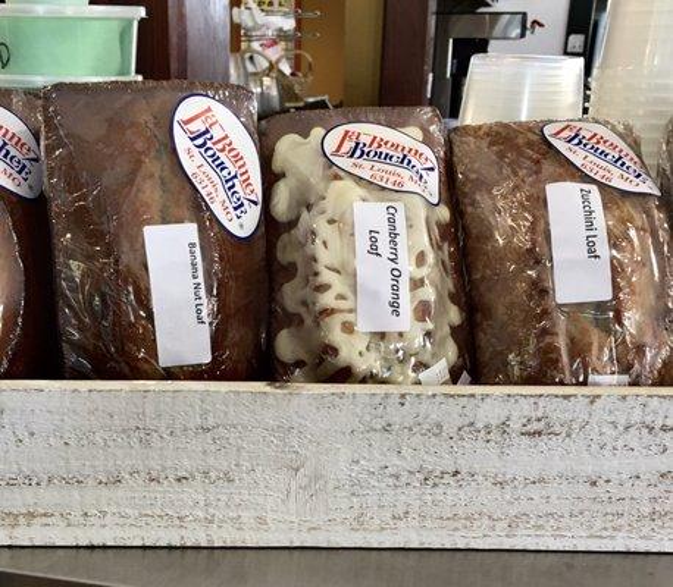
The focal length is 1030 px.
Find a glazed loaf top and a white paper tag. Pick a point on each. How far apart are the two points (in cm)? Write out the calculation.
Glazed loaf top: pixel (332, 247), depth ≈ 50.3 cm
White paper tag: pixel (178, 294), depth ≈ 49.5 cm
Gap across the image ≈ 7.7 cm
Depth gap = 50.3 - 49.5 = 0.8 cm
Total distance = √(gap across the image² + depth gap²) = √(7.7² + 0.8²) = 7.7 cm
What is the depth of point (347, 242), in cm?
50.2
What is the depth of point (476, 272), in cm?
52.8
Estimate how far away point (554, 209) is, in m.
0.513
